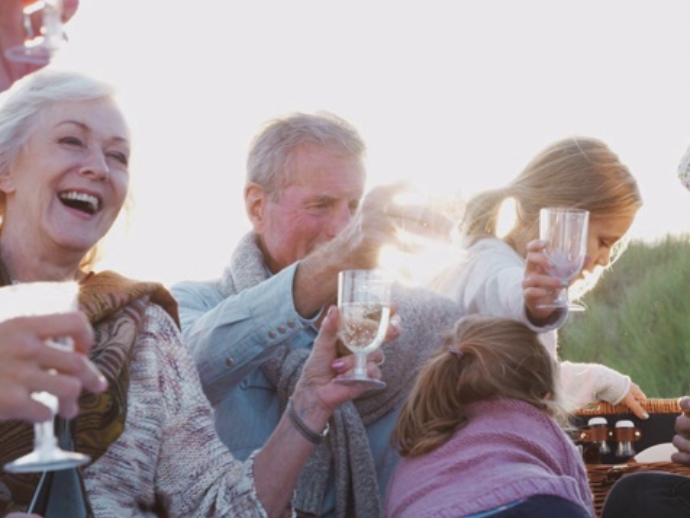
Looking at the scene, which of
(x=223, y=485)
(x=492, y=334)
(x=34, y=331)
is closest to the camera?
(x=34, y=331)

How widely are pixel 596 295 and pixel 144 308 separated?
11.1 meters

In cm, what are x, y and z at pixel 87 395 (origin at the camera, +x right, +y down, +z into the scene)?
(-66, 35, 339)

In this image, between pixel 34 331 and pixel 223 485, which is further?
pixel 223 485

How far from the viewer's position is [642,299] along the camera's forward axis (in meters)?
13.3

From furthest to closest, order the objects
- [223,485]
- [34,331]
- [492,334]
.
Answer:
[492,334], [223,485], [34,331]

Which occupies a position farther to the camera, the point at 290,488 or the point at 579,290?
the point at 579,290

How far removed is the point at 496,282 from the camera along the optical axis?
4249 mm

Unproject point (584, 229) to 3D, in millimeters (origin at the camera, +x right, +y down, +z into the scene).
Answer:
(654, -79, 3676)

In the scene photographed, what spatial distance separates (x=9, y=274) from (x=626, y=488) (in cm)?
206

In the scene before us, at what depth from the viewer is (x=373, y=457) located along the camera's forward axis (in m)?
4.38

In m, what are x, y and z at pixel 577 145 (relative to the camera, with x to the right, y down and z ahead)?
(0.80, -0.39, 4.63)

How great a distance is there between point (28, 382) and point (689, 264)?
41.2ft

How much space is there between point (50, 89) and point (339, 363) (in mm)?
1179

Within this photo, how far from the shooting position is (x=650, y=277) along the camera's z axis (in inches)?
544

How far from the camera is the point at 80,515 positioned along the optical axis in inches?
113

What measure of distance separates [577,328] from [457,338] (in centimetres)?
948

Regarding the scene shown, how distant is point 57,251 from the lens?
12.2ft

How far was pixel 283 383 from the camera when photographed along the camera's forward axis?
168 inches

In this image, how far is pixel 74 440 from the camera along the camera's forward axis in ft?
10.8

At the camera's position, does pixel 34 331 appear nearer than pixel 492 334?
Yes

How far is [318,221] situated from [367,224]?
1041mm

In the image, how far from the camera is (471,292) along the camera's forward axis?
4.48 metres
